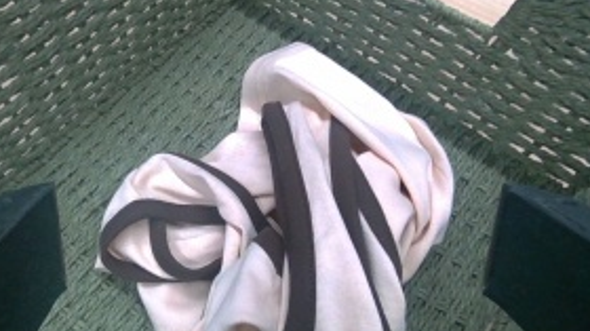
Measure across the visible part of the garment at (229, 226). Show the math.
Actual size ≈ 14.4 cm
Opposite edges: (112, 202), (417, 265)
Apparent size = √((417 - 112)² + (265 - 202)²) = 311 px
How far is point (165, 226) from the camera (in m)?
0.22
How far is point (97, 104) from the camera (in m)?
0.28
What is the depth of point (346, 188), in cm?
19.2
